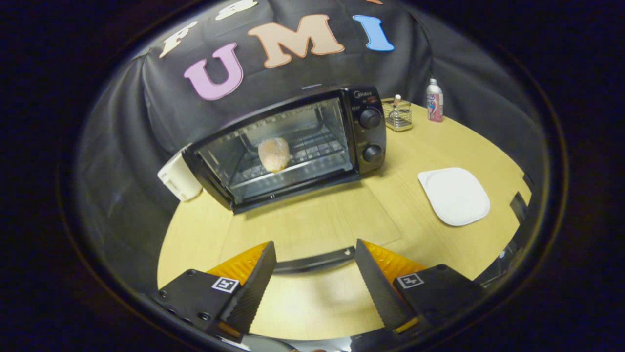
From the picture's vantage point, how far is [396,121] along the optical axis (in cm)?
42.9

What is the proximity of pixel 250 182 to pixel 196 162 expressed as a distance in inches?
4.83

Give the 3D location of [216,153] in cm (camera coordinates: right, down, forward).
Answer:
(-19.6, -6.6, 26.7)

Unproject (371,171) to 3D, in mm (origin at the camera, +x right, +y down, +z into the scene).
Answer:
(124, -29, 346)

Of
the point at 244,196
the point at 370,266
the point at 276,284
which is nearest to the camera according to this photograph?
the point at 370,266

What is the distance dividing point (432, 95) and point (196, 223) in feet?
2.976

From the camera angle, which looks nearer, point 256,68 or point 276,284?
point 276,284

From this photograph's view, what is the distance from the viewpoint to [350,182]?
0.337 metres

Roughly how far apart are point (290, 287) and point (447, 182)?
1.190 ft

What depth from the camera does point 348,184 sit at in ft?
1.103

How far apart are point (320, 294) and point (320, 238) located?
109 mm

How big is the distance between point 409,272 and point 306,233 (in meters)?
0.209

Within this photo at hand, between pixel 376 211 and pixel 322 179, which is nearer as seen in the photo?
pixel 376 211

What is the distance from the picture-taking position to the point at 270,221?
1.016 feet

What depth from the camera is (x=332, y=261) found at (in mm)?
197

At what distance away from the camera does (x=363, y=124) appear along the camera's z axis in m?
0.230

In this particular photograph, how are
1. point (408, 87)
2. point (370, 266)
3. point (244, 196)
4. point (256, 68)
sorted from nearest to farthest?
point (370, 266) < point (244, 196) < point (256, 68) < point (408, 87)

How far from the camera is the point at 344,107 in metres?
0.211

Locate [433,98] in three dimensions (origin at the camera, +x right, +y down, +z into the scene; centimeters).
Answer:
(40.6, -33.4, 36.3)

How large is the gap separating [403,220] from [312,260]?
0.529ft

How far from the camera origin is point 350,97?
0.198 m

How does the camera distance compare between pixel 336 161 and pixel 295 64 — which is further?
pixel 295 64

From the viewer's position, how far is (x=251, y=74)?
49.3cm
